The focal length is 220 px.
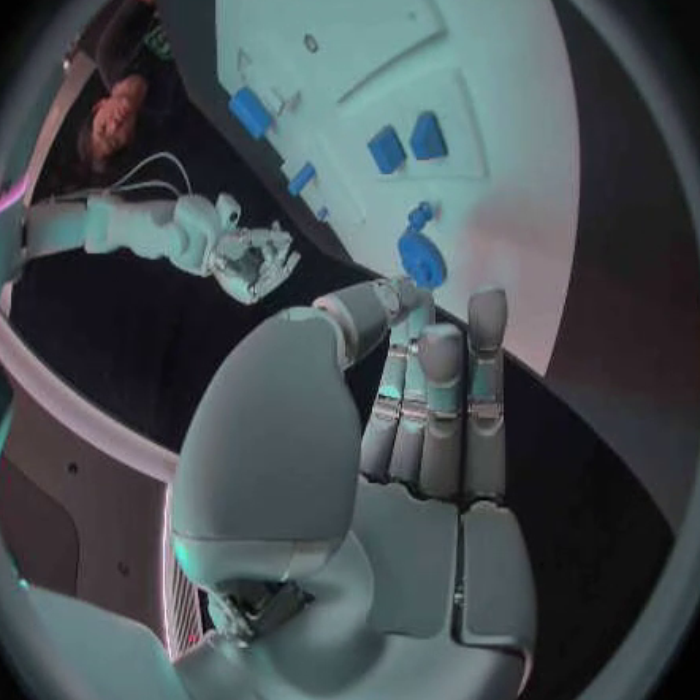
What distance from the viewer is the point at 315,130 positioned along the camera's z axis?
0.182 metres

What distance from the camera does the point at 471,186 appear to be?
111 mm

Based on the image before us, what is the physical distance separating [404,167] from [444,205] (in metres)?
0.037

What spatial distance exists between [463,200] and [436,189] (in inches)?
0.86

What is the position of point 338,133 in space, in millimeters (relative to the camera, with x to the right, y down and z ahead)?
(-10, -161, 165)

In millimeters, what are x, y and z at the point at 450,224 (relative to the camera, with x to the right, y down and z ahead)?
(81, -81, 153)

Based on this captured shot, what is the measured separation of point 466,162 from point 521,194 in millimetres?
34

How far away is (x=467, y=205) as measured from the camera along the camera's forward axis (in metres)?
0.124

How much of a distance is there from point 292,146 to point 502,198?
0.267 meters

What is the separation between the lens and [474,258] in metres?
0.160

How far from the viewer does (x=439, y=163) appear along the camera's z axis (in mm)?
110

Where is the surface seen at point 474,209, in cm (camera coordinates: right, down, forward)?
(8.5, -7.7, 12.3)

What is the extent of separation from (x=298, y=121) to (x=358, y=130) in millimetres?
95

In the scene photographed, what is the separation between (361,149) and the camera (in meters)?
0.162

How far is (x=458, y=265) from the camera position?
18.4 centimetres

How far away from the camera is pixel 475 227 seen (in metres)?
0.133

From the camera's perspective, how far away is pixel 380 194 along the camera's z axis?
196 mm
